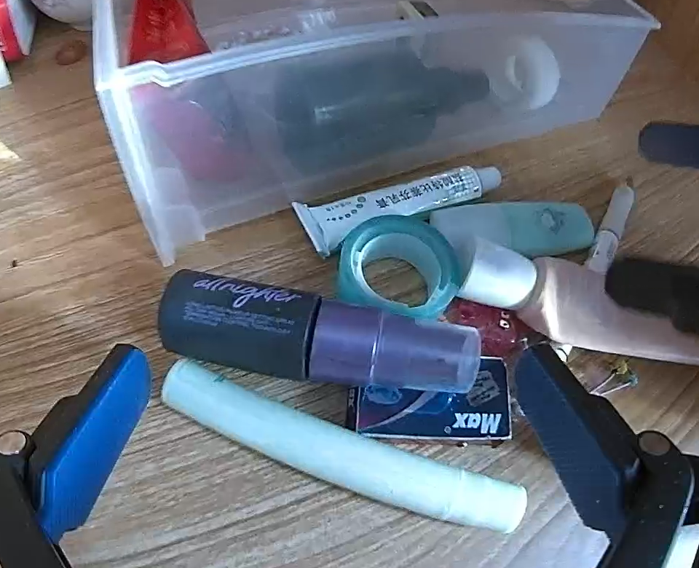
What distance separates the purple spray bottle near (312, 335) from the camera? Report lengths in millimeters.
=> Around 116 millimeters.
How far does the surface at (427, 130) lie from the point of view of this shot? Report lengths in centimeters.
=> Around 16.5 centimeters.
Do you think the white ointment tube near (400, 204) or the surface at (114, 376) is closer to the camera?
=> The surface at (114, 376).
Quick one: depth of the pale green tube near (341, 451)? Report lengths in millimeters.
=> Around 115 millimeters.
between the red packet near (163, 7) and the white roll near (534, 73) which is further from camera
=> The white roll.
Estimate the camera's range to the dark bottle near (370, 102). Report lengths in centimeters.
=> Around 13.5 centimeters.
